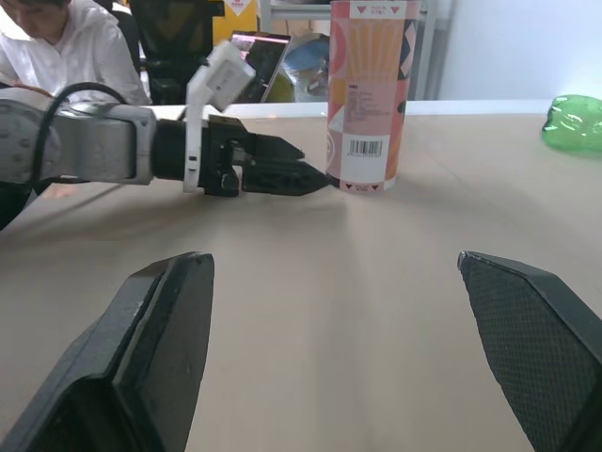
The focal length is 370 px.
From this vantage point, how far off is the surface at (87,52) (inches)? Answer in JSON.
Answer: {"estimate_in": 45.6}
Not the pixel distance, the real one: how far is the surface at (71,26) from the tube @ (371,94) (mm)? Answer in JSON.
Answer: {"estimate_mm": 1221}
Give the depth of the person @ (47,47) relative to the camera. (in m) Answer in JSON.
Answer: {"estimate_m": 1.115}
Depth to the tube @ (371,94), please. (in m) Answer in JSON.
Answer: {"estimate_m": 0.297}
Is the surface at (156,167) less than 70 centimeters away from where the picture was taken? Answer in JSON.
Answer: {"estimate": true}
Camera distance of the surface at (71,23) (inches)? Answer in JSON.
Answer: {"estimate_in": 43.6}
